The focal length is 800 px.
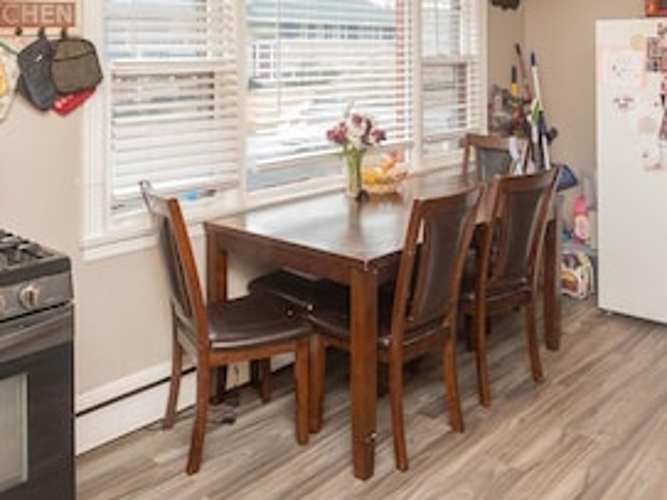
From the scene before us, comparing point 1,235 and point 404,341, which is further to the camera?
point 404,341

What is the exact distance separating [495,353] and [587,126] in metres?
1.93

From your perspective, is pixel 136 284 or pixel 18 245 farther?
pixel 136 284

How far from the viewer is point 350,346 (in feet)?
9.41

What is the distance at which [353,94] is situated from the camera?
413cm

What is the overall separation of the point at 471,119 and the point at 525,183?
184 centimetres

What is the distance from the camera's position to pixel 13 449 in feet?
7.02

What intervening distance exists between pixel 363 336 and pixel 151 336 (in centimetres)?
101

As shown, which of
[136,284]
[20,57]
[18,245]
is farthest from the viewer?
[136,284]

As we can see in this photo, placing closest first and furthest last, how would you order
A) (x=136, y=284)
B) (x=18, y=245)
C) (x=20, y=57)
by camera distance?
(x=18, y=245) < (x=20, y=57) < (x=136, y=284)

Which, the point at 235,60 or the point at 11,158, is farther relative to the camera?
the point at 235,60

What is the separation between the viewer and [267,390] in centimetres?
352

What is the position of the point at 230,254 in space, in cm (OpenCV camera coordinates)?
(-44, 1, 354)

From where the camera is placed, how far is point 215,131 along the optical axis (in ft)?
11.3

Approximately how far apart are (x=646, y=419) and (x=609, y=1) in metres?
2.81

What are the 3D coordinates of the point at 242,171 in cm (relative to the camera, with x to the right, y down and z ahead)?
(-40, -36, 355)

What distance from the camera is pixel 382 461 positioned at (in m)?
3.00

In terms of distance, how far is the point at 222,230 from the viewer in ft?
10.7

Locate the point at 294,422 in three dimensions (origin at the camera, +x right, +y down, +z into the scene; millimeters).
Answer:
(-149, 684, 3320)

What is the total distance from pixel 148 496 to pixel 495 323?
88.1 inches

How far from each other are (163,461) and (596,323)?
2461 mm

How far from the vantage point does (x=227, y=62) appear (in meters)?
3.42

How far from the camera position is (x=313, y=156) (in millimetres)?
3898
